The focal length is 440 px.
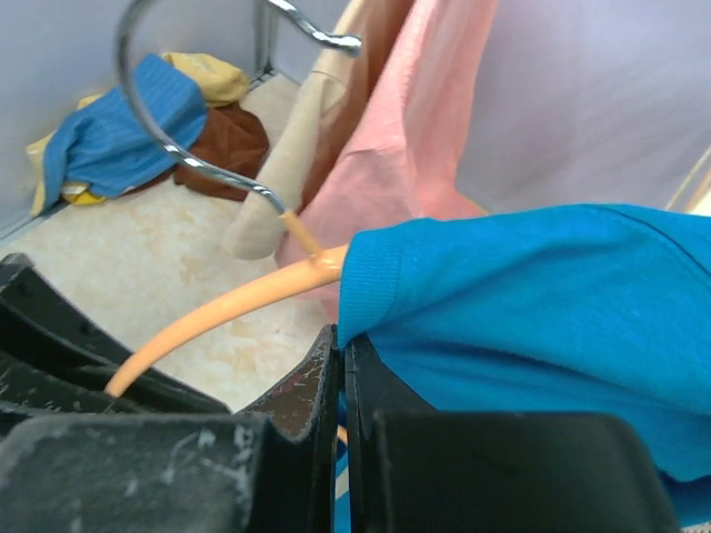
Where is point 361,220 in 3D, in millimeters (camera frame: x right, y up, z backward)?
(5, 41, -364)

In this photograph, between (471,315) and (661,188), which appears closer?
(471,315)

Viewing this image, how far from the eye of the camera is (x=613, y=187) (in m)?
0.69

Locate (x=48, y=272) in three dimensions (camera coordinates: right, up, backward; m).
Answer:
(-0.422, -0.004, -0.592)

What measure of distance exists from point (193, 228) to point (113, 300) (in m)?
0.16

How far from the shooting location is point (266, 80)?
883 millimetres

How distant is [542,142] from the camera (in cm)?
71.1

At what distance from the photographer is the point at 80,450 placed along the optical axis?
0.105 feet

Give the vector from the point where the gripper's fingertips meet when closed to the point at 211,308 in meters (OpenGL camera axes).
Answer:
(-0.047, 0.007, -0.006)

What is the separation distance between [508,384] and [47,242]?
68.4cm

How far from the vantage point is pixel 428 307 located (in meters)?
0.12

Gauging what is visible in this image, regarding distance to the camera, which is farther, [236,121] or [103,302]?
[236,121]

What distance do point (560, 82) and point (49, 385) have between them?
70.7cm

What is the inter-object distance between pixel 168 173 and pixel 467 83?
487 millimetres

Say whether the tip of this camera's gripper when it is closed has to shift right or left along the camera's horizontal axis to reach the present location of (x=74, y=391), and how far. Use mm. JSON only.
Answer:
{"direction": "left", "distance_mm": 122}

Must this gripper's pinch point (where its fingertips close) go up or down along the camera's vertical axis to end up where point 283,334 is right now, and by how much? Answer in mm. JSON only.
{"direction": "down", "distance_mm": 72}

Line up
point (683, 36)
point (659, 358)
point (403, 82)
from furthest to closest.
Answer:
point (683, 36) > point (403, 82) > point (659, 358)

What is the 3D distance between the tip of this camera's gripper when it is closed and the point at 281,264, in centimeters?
32.4

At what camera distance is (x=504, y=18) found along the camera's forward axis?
2.038 feet

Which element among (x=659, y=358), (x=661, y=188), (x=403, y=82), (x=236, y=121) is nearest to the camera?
(x=659, y=358)

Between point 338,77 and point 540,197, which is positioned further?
point 540,197

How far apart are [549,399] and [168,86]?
713 mm

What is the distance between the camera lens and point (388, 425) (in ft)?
0.12

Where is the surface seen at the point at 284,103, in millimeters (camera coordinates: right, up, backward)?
(-138, 327, -854)

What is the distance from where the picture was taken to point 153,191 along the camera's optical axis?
69.2 cm

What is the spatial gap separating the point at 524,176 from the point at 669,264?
707 millimetres

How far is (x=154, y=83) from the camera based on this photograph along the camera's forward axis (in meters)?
0.67
